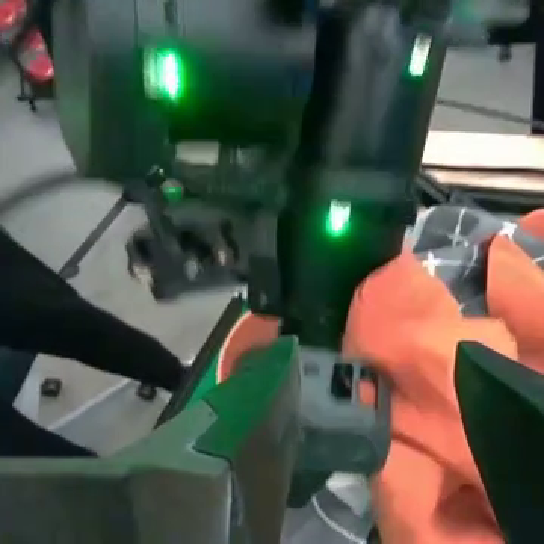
Query: How much space is there between your fingertips and the orange cloth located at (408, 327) in mm? Number only.
Result: 69
